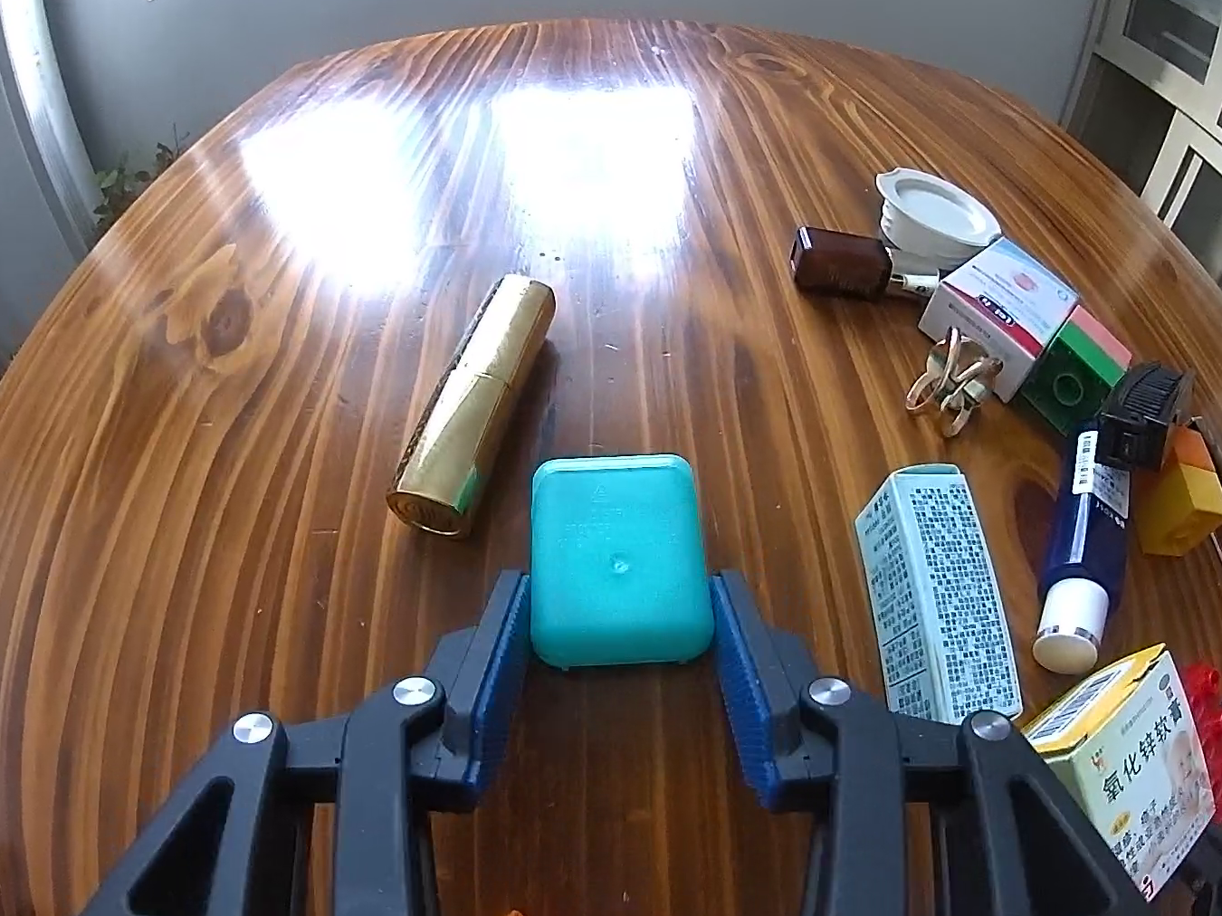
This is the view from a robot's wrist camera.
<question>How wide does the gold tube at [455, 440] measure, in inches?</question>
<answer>~0.8 in</answer>
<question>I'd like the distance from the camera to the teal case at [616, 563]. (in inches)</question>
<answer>~4.6 in</answer>
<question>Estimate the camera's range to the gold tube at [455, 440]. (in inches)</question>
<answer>~5.2 in</answer>
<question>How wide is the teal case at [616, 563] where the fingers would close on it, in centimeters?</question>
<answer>~3.7 cm</answer>
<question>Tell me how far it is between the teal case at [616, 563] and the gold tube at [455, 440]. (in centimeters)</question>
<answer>~5.0 cm</answer>
